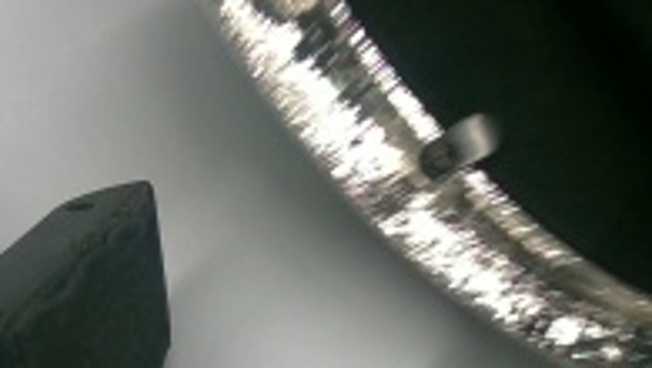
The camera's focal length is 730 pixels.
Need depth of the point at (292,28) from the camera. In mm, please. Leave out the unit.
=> 102
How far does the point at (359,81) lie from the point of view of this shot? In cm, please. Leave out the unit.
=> 10.1
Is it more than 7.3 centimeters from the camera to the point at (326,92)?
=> yes
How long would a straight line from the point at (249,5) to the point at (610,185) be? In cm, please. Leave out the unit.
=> 5.8
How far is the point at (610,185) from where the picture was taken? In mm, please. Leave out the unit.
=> 106
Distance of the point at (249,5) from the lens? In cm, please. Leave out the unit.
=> 10.4
